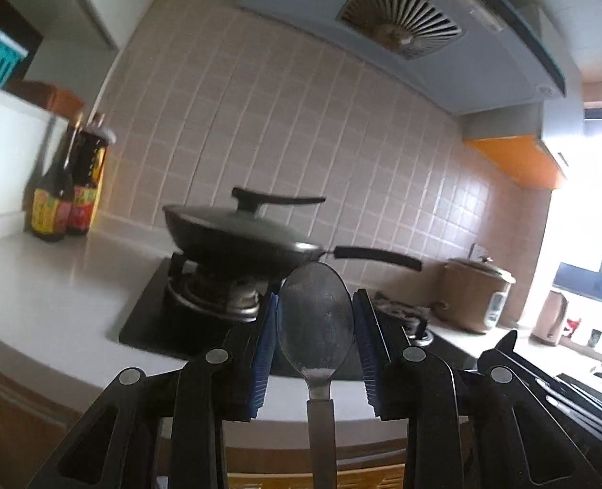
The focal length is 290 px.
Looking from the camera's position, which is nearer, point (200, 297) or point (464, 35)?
point (200, 297)

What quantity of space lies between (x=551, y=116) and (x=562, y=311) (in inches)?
31.02

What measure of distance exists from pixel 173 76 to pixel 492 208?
1319 millimetres

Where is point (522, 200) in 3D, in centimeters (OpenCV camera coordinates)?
(110.3, -20.6, 115.1)

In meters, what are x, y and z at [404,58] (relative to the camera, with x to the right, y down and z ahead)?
(0.331, -0.601, 0.768)

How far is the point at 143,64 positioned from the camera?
620mm

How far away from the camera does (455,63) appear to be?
0.66 m

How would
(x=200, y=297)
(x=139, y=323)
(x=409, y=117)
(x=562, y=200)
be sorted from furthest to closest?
(x=562, y=200), (x=409, y=117), (x=200, y=297), (x=139, y=323)

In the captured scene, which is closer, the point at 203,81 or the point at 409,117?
the point at 203,81

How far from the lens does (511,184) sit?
110.9 centimetres

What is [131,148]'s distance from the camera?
0.67 m

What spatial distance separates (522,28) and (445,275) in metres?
0.86

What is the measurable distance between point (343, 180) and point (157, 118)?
1.882ft

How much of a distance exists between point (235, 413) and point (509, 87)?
97.1 centimetres

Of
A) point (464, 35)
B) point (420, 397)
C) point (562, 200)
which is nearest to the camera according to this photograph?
point (420, 397)

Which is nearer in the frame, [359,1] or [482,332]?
[359,1]

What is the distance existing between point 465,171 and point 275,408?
1097mm

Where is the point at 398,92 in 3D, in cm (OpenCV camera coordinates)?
(32.8, -51.3, 86.1)

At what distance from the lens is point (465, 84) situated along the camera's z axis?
726 millimetres

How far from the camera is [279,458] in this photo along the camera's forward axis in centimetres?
26.1

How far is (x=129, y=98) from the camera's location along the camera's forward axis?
2.077ft

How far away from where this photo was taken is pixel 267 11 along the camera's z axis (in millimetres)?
670

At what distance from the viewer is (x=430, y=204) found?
0.98 meters
